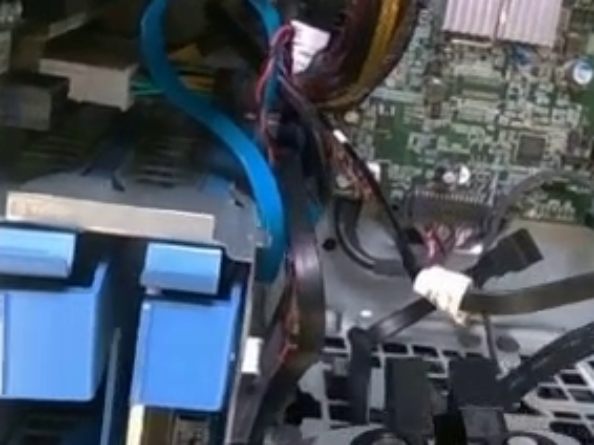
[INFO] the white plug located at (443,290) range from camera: 207mm
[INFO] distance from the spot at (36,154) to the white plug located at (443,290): 107mm
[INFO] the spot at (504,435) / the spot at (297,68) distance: 156mm
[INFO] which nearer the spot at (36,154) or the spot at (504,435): the spot at (504,435)
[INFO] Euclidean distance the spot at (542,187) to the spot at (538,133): 23mm
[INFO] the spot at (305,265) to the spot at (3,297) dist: 77mm
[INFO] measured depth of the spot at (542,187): 330mm
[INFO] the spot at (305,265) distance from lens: 228mm
